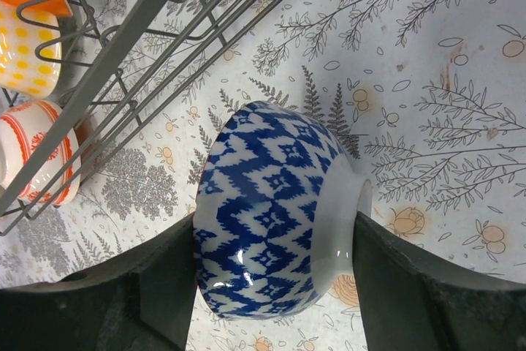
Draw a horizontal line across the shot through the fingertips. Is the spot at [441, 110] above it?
Yes.
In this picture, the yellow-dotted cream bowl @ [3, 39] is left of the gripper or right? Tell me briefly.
Left, I think.
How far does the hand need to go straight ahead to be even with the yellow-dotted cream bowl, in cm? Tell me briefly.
Estimated 18.8 centimeters.
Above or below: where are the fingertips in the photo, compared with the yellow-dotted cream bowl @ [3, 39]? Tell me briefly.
In the photo, the fingertips are below the yellow-dotted cream bowl @ [3, 39].
